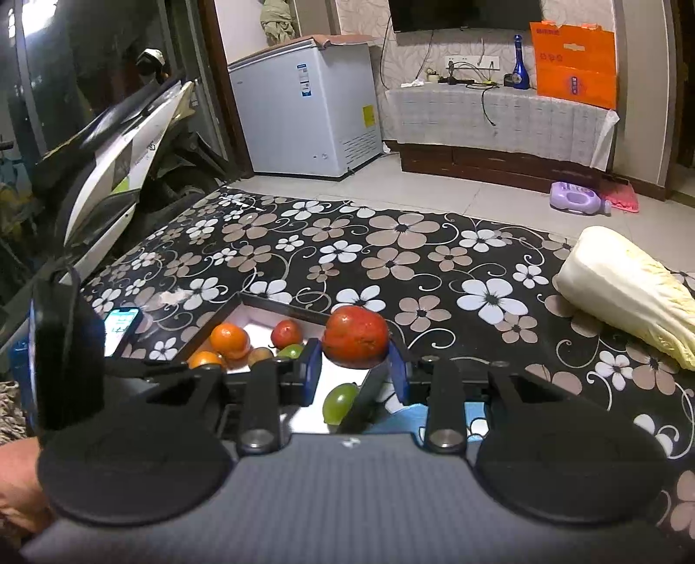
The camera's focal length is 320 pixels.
How far away from the viewer does the surface at (479, 83) sit, in cm?
155.7 centimetres
Could you estimate how far the surface at (429, 298) is from the camera, in cm?
33.7 centimetres
What is the true 3D distance from the surface at (374, 142) to the surface at (317, 419), in cm?
209.2 centimetres
Verify: the surface at (605, 334) has smaller depth from the camera than the surface at (485, 65). True or false?
true
Let me know the depth of the surface at (549, 24). (in cm)
90.2 centimetres
Along the viewing direction, how far away is the surface at (374, 142), in cm?
208.4 centimetres
Please tell me the depth of the surface at (317, 419) as seen from the camera. (in cm)
23.9 centimetres
